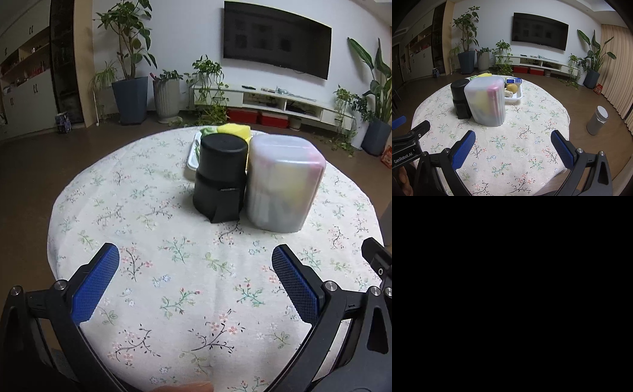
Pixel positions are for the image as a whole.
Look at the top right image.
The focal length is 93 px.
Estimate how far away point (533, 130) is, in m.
0.27
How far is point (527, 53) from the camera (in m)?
1.93
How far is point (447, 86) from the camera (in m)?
0.46
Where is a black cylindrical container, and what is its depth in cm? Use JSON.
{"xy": [460, 97], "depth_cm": 25.1}
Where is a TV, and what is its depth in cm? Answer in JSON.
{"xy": [540, 31], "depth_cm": 153.2}
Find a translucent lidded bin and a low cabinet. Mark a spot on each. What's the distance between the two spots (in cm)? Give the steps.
Translucent lidded bin: pixel (486, 100), depth ≈ 22.3 cm
Low cabinet: pixel (542, 63), depth ≈ 187.7 cm
Offset across the image ≈ 119.5 cm
Depth offset = 187.7 - 22.3 = 165.4 cm
Straight-line distance = √(offset across the image² + depth offset²) = √(119.5² + 165.4²) = 204.1 cm
